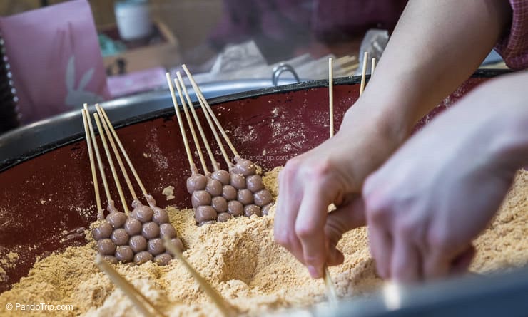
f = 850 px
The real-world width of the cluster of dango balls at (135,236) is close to 0.08 m.
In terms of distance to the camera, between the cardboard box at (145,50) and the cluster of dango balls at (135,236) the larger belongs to the cardboard box.
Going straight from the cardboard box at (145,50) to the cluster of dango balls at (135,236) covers 0.86 m.
